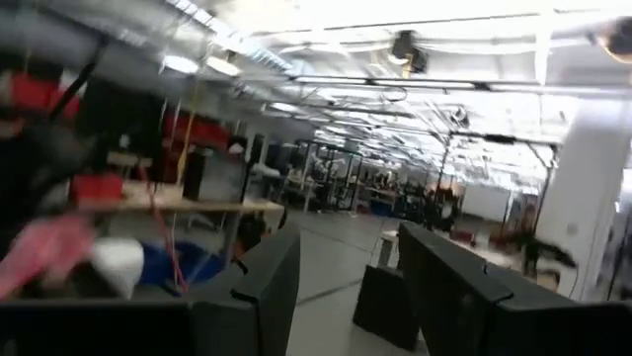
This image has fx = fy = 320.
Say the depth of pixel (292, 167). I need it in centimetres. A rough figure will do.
Relative to the camera, pixel (292, 167) sits at a depth of 561 centimetres.
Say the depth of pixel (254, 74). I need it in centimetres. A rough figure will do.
Pixel (254, 74) lies at roughly 506 centimetres from the camera.
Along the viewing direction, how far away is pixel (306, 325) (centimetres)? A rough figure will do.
The distance between the lens and pixel (306, 325) is 244 centimetres.
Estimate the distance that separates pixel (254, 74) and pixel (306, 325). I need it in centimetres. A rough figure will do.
The Euclidean distance from pixel (254, 74) to pixel (306, 325) measures 393 centimetres.
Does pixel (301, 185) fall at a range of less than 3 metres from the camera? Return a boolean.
False
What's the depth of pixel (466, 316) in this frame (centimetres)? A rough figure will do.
The distance from the camera to pixel (466, 316) is 7 centimetres.
